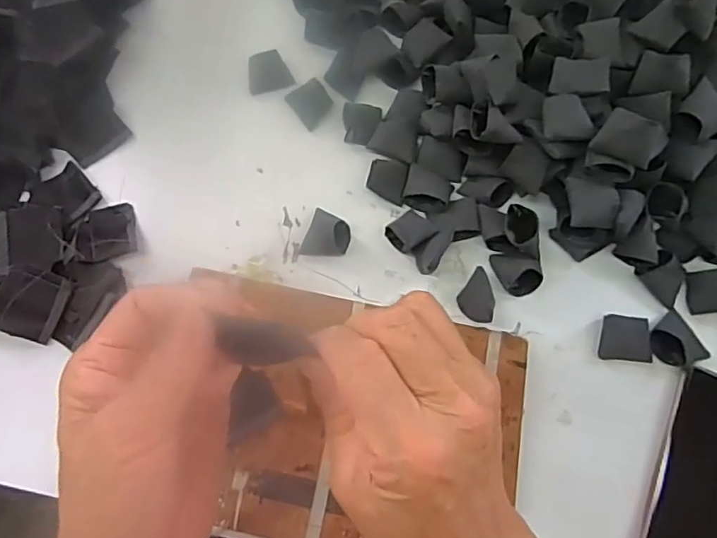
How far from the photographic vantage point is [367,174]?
49.9cm

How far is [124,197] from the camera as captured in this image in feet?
1.567

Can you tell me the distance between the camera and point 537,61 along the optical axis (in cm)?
49.1

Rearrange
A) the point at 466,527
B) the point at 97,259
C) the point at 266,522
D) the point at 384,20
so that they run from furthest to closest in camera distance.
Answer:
the point at 384,20, the point at 97,259, the point at 266,522, the point at 466,527

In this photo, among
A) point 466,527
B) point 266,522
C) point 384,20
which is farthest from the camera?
point 384,20

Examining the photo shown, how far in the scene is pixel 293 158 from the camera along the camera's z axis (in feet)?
1.652

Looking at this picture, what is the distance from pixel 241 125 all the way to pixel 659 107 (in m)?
0.359

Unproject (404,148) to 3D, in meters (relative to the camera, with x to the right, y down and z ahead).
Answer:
(0.040, -0.109, 0.499)

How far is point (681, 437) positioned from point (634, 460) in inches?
1.56

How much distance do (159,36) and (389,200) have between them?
289 mm

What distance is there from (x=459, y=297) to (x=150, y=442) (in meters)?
0.316

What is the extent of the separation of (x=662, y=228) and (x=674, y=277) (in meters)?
0.044

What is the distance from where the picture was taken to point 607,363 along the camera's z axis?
0.468 metres

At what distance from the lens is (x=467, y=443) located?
0.191 m

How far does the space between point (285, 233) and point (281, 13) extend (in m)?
0.242

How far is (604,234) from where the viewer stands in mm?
470

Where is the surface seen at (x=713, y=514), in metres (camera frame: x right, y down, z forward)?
(0.250, 0.173, 0.425)

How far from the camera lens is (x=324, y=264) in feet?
1.559

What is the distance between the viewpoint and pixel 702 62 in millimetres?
484

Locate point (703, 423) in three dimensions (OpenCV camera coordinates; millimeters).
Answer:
(256, 113, 442)

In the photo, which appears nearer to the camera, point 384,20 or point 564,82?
point 564,82

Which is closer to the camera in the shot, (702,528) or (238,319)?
(238,319)
